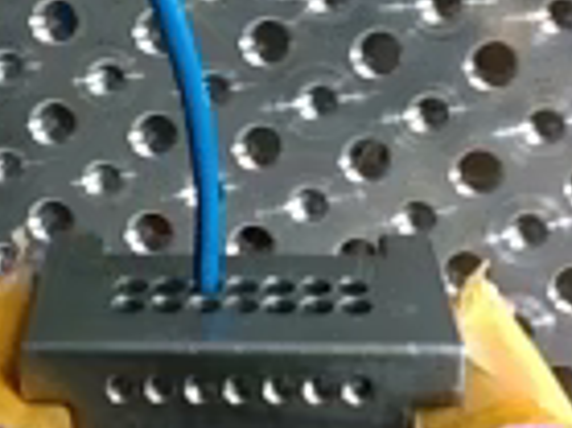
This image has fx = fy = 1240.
Q: Between the spot at pixel column 141, row 199 and the grey connector seen at column 240, row 339, how far is it?
(A) 4 cm (B) 12 cm (C) 21 cm (D) 7 cm
A: B
Q: If I'm looking through this camera, how far away is the spot at pixel column 516, row 146?
(A) 39 cm (B) 22 cm (C) 13 cm
A: B
Q: Please tell me the depth of the spot at pixel column 384, row 18 as seen from the camera.
(A) 22 cm (B) 12 cm (C) 6 cm
A: A
Q: Camera-to-grey connector seen at column 240, row 339 range?
(A) 20 cm (B) 7 cm (C) 33 cm (D) 12 cm
A: D
Q: What's the distance to the spot at pixel column 306, row 59 from the camera position?
(A) 22 cm (B) 39 cm
A: A
